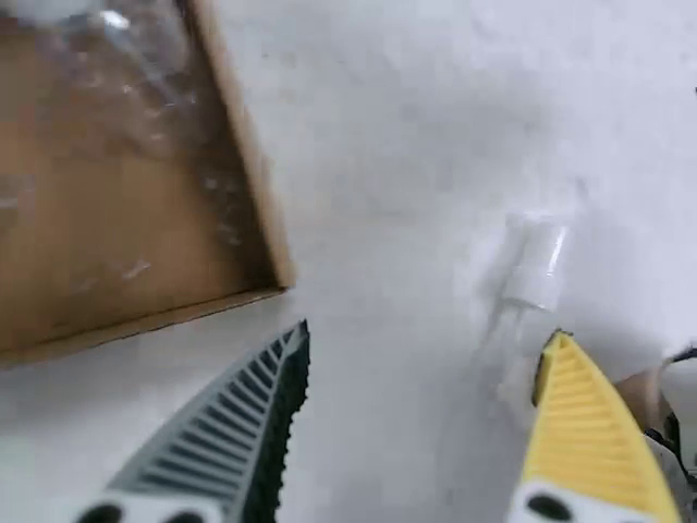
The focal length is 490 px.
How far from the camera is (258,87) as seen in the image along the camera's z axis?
202 millimetres

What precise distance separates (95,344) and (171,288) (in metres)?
0.036

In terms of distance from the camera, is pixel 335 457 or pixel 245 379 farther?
pixel 335 457

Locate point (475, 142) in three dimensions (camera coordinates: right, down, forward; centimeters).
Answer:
(5.9, -5.0, 21.5)

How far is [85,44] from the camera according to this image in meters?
0.192

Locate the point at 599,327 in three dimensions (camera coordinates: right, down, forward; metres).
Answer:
(0.122, 0.032, 0.232)

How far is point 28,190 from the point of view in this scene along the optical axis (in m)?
0.196

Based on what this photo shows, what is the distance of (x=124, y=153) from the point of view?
19.9 cm

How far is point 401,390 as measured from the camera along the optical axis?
0.743 feet

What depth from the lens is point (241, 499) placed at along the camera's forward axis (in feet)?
0.257

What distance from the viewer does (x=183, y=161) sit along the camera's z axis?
0.202 m

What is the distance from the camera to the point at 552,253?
22.5 centimetres

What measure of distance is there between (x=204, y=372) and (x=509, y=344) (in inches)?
5.45

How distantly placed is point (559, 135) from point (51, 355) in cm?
23.2

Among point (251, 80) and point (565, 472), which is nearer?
point (565, 472)

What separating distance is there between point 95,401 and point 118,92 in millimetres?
129

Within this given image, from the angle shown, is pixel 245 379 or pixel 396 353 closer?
pixel 245 379

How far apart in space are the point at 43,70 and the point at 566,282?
0.779 feet

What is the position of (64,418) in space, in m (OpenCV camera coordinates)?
(-0.118, 0.069, 0.212)

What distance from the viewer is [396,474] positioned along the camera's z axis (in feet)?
0.760
